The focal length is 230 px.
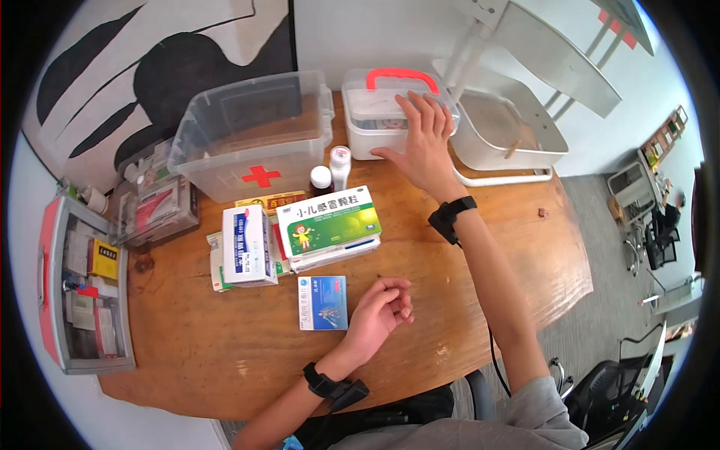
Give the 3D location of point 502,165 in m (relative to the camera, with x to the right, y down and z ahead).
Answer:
(0.320, -0.126, 0.440)

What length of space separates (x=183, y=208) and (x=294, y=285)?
25.1cm

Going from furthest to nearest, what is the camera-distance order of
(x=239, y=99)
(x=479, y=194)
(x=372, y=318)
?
1. (x=479, y=194)
2. (x=239, y=99)
3. (x=372, y=318)

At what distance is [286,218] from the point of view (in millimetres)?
317

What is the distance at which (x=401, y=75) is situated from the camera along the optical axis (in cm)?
36.1

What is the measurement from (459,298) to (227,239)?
0.405 m

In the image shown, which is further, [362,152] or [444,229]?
[362,152]

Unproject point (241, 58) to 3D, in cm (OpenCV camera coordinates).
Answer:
(-22.3, -30.6, 30.9)

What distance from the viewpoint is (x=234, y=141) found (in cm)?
44.6

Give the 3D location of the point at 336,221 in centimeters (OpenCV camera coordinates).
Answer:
(-3.4, 0.1, 32.3)

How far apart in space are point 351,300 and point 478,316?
0.251 m

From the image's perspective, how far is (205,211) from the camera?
0.394 metres

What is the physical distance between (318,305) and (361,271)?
9.5cm

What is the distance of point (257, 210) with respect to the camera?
11.69 inches

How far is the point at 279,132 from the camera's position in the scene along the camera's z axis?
0.480 metres

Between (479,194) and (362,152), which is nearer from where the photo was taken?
(362,152)

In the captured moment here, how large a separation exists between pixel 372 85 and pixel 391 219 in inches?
9.78

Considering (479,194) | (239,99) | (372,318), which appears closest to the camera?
(372,318)

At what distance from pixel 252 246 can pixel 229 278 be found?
54mm

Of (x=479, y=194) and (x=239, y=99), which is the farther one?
(x=479, y=194)

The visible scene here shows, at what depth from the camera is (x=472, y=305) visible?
0.391m

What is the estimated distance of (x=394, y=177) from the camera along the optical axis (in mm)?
458

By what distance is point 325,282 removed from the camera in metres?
0.358
